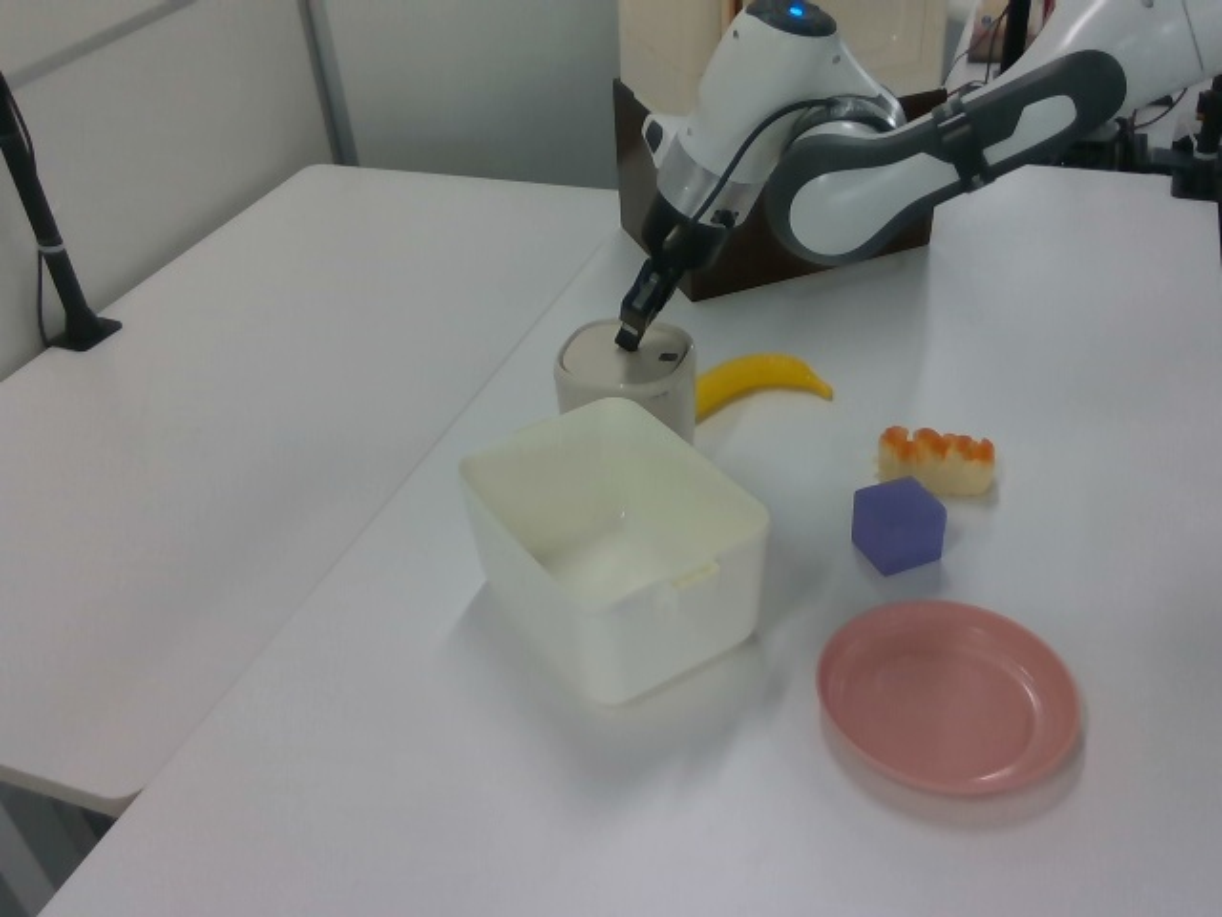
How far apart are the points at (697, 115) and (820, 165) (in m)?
0.143
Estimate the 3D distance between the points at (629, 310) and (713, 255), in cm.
9.0
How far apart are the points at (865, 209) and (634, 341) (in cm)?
32.8
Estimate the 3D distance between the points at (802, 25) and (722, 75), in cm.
7.1
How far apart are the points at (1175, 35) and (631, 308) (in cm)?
47.3
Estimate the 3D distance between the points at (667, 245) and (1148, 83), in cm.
39.5
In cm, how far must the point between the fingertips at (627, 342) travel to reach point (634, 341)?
1.7
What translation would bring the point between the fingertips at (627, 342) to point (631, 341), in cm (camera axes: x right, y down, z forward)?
0.3, 0.0, -2.1
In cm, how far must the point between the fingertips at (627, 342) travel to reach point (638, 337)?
2.2
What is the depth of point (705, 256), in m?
1.032
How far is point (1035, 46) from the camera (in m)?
0.819
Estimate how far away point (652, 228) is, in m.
1.030
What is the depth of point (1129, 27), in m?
0.795
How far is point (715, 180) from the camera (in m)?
0.963
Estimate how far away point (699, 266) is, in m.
1.039
